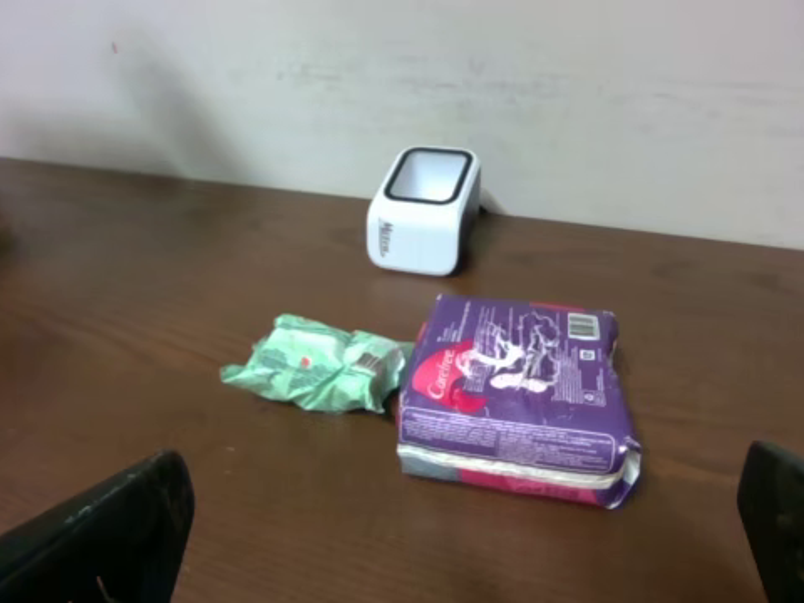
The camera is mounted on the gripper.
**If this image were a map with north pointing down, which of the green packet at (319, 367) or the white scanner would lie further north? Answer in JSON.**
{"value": "the green packet"}

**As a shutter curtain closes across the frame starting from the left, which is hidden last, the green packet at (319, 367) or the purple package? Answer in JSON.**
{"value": "the purple package"}

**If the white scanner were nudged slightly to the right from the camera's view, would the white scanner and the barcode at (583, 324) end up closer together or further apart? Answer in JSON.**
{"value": "closer together"}

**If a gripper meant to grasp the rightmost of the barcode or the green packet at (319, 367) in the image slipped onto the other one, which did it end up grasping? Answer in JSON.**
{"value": "the green packet"}

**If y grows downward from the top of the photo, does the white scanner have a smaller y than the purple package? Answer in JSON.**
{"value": "yes"}

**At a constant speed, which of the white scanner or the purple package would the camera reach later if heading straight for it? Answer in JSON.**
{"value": "the white scanner"}

